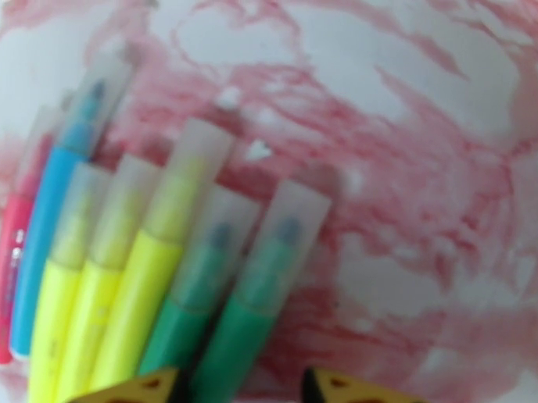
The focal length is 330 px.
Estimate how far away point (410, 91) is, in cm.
8.6
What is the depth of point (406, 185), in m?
0.088
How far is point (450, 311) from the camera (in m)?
0.087
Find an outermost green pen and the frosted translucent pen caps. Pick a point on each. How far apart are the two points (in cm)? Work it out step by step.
Outermost green pen: at (242, 328), depth ≈ 8.8 cm
Frosted translucent pen caps: at (201, 155), depth ≈ 9.2 cm
Offset across the image ≈ 5.0 cm
Depth offset = 9.2 - 8.8 = 0.4 cm
Total distance = √(offset across the image² + depth offset²) = √(5.0² + 0.4²) = 5.0 cm
